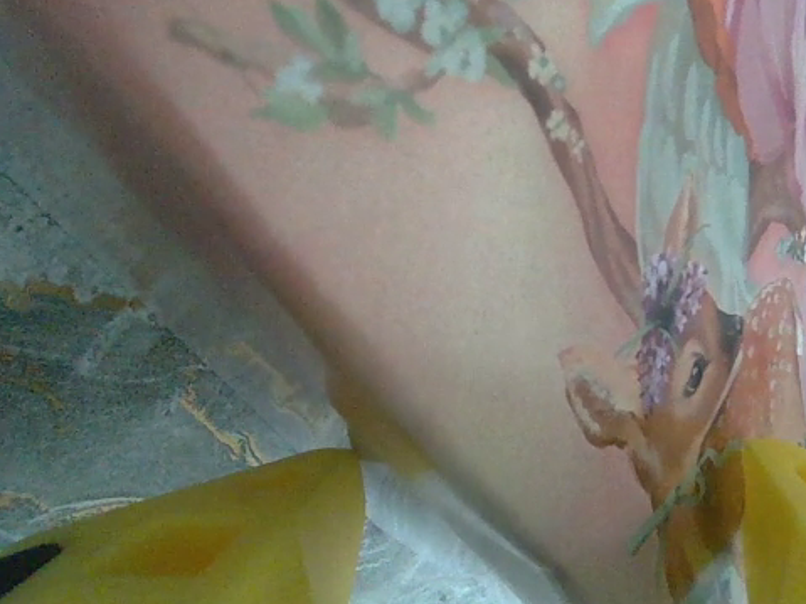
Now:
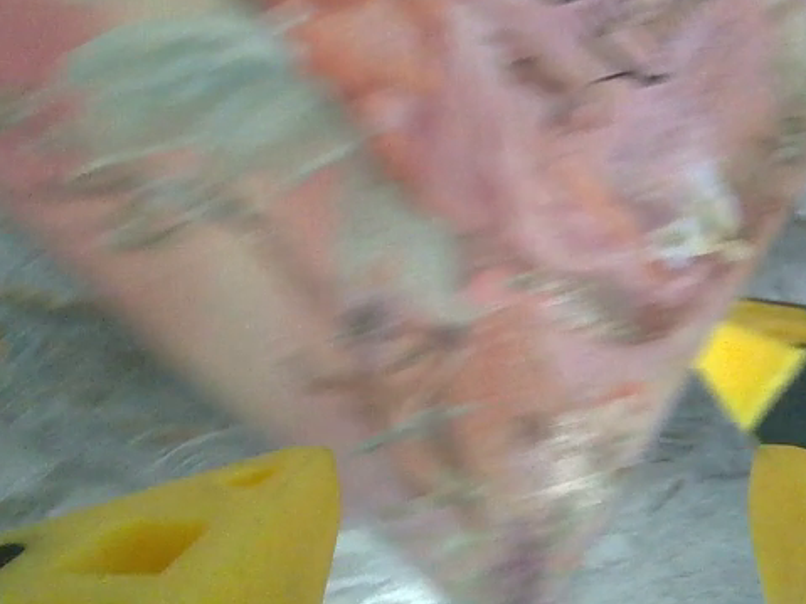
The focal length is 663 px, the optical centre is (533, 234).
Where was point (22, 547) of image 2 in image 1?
on the gripper
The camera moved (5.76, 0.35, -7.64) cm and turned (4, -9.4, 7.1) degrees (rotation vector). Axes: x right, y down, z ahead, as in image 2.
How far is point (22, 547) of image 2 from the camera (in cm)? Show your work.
Match in image 1: it moves with the camera, so can't triangulate
Estimated depth ≈ 6.4 cm
